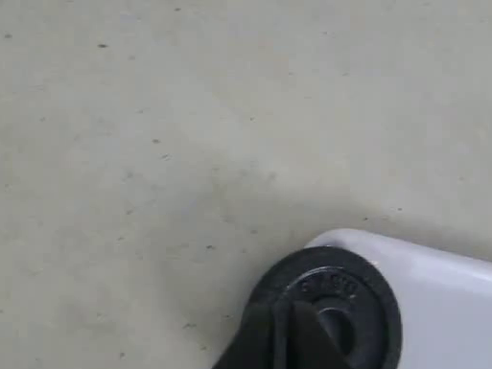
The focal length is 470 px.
### Suppose another picture is butted against this photo's right edge. Is the plate at pixel (365, 298) nearer that shared border than the opposite edge?
Yes

### If one sentence says the plate at pixel (365, 298) is not left of centre and another says the plate at pixel (365, 298) is not right of centre, which sentence is wrong, the second or the first?
The second

